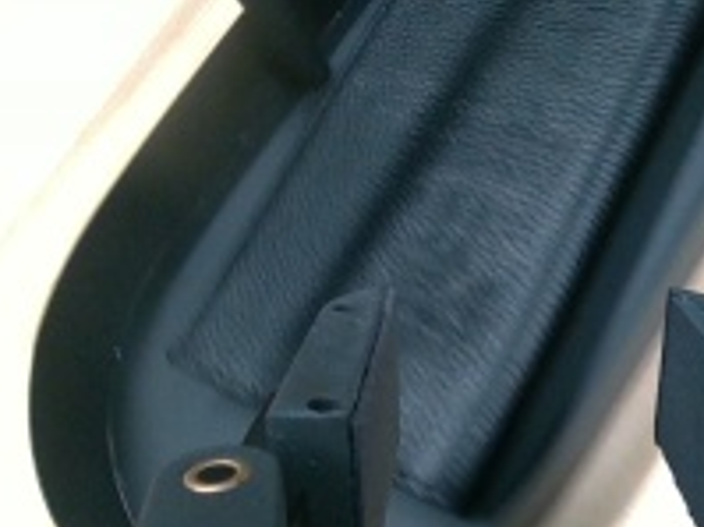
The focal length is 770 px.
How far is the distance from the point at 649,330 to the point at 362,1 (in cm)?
16.1

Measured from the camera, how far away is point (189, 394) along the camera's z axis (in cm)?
23.1

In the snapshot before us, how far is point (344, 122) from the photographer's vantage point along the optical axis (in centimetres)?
24.5

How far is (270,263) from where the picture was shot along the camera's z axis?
237mm

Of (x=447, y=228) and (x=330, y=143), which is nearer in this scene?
(x=447, y=228)

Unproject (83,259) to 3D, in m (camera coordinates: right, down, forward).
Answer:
(-0.075, -0.001, 0.230)

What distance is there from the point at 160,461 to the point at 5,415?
66mm

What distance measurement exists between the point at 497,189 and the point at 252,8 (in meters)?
0.091

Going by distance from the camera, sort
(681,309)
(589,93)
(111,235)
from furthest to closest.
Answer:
(111,235), (589,93), (681,309)

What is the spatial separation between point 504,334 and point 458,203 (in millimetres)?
42

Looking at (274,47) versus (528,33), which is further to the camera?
(274,47)

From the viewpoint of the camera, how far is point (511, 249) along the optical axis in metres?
0.192

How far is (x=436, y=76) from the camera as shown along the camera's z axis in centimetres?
23.3

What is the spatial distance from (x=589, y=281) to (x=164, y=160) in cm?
13.1

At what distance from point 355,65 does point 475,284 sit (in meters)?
0.101

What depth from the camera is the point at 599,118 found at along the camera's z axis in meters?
0.199

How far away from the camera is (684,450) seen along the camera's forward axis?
92 millimetres

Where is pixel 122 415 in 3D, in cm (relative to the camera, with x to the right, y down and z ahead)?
(-6.7, 4.5, 23.4)

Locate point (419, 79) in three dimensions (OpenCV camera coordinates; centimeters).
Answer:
(2.1, -5.6, 23.7)

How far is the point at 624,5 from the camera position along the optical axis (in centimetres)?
21.3

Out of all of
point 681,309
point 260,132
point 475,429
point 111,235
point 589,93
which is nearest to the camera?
point 681,309

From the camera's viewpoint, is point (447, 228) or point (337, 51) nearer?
point (447, 228)

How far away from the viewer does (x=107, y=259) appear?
0.236 metres
